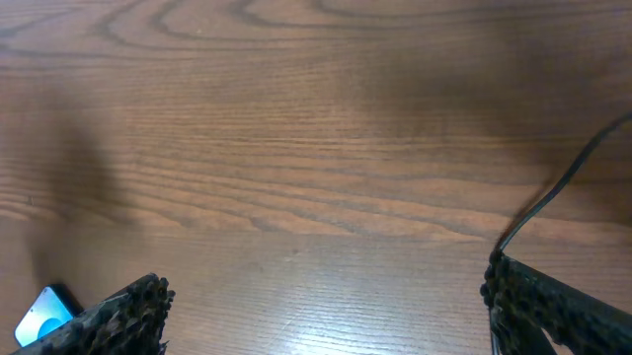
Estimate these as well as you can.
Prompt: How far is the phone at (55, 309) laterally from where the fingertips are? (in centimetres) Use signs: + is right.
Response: -28.3

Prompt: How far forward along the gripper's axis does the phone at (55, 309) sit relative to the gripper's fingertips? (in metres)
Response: 0.182

